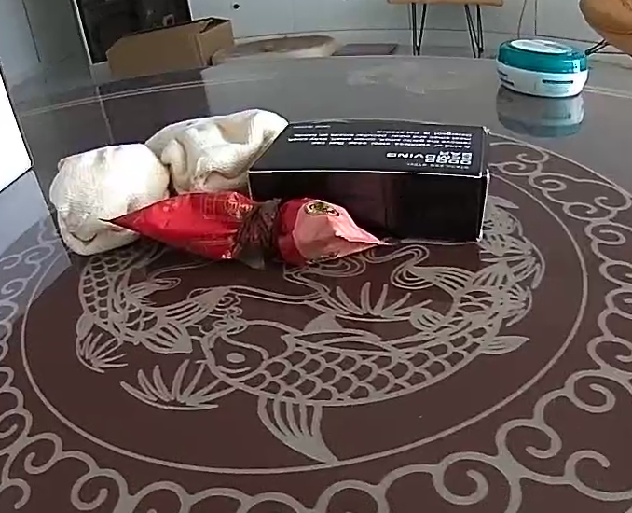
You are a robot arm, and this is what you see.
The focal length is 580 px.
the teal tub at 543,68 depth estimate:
398 mm
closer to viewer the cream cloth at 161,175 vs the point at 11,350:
the point at 11,350
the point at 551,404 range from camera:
165 mm
